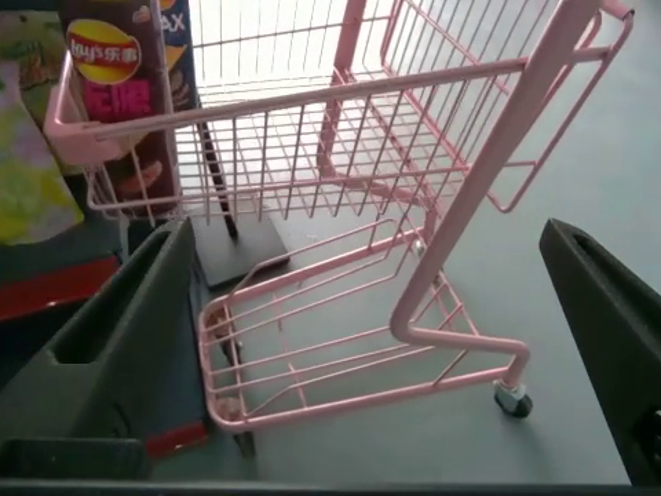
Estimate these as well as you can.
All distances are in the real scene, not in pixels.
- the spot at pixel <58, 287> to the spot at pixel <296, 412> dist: 44.9 cm
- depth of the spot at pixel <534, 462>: 87.9 cm
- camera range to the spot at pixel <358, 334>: 103.5 cm
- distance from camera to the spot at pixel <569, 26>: 33.2 cm
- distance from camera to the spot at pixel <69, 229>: 57.0 cm
